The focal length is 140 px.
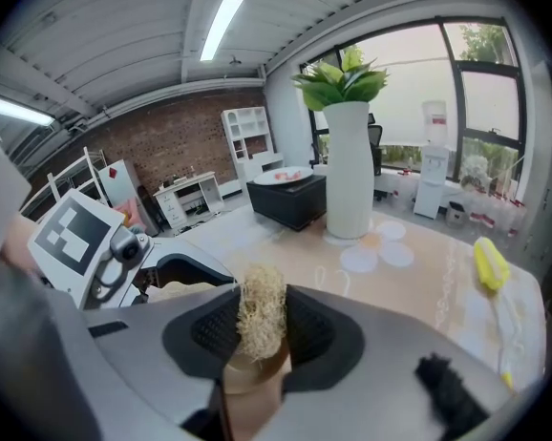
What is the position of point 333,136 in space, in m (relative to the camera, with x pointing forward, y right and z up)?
(0.202, 0.094, 0.135)

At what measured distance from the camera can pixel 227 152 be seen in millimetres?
3040

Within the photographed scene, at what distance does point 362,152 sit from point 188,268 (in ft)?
0.956

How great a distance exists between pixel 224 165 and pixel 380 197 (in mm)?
3170

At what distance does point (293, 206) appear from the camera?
281 millimetres

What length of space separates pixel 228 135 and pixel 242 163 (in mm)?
771

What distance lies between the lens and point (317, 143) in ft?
9.416

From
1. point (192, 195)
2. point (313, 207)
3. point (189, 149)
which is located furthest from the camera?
point (192, 195)

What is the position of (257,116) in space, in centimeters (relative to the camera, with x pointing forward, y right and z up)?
(291.5, -42.2, 245.5)

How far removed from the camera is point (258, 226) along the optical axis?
0.360 metres

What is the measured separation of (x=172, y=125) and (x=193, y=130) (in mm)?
457

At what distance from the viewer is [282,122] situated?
9.839ft

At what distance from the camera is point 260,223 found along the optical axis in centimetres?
37.0

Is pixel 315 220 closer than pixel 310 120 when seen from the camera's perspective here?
Yes

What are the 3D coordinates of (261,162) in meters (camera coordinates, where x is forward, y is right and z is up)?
(3.098, -0.330, 1.314)

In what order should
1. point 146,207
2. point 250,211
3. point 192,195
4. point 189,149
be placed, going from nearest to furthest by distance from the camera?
point 250,211 → point 146,207 → point 189,149 → point 192,195

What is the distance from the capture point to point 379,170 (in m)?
1.554

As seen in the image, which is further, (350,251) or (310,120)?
(310,120)

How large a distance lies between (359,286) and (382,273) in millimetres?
46

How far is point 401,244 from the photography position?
0.217 meters

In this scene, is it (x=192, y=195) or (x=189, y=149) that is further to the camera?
(x=192, y=195)

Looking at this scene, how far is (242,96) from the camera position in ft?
8.875

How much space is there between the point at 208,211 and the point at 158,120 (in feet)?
7.328
